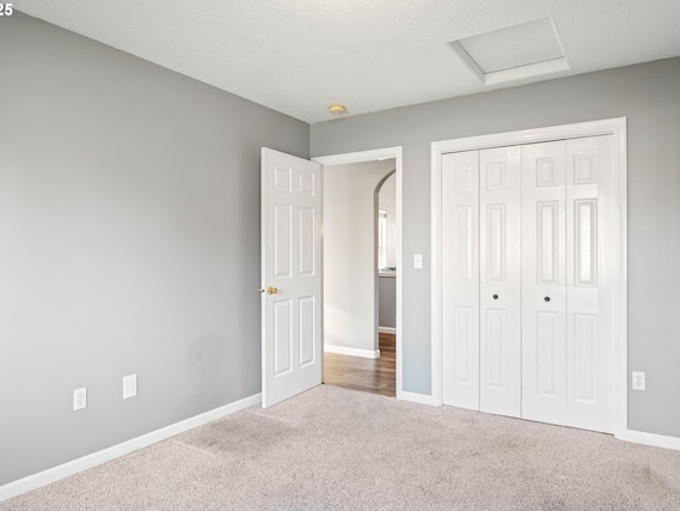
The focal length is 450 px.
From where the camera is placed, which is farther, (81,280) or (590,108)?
(590,108)

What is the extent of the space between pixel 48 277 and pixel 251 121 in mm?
1953

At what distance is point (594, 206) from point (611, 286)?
1.81ft

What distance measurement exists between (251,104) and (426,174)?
1.53 metres

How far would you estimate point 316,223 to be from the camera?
415 centimetres

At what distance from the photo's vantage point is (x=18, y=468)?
2.29 metres

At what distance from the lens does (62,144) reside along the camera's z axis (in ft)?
8.11

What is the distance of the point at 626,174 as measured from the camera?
296 centimetres

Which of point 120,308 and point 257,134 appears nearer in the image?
point 120,308

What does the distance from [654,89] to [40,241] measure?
374 cm

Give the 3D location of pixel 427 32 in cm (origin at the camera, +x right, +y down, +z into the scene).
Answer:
(48, -123, 251)

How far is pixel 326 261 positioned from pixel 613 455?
380 centimetres

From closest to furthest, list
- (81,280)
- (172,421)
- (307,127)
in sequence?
(81,280)
(172,421)
(307,127)

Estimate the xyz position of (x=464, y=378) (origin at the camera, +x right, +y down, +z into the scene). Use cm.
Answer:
(98, 98, 360)

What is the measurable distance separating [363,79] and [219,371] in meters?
2.38

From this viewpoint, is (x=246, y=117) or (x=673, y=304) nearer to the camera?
(x=673, y=304)

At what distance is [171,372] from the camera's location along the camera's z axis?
307 centimetres

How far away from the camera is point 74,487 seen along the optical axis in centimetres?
237

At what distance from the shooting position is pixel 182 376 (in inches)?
124

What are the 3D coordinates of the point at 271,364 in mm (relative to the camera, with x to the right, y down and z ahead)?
(-543, 865, 3612)

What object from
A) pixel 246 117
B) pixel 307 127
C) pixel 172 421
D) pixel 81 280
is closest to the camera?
pixel 81 280

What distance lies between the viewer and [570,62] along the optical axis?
2.92 m

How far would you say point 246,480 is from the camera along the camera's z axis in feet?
8.01
